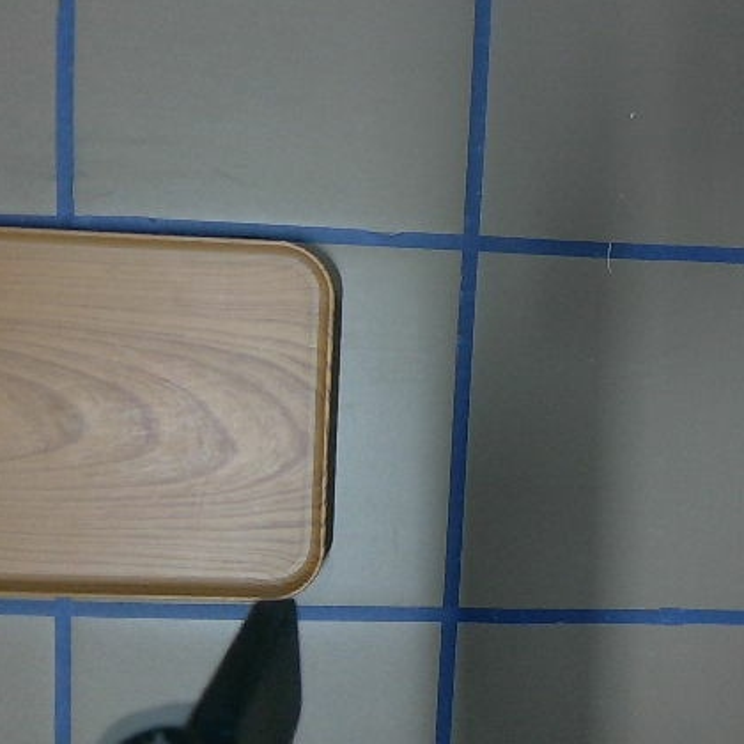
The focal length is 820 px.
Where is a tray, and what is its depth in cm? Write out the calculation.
Position in the image: (123, 394)
Endpoints: (114, 596), (122, 235)
Size in the image = sqrt((122 - 114)**2 + (596 - 235)**2) = 361 px
Actual size ~ 22.6 cm
Distance from the camera = focal length * actual size / size in the image = 820 * 22.6 / 361 = 51.3 cm
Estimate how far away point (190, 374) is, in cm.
50.3
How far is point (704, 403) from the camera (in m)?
0.53
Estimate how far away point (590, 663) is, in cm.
54.3
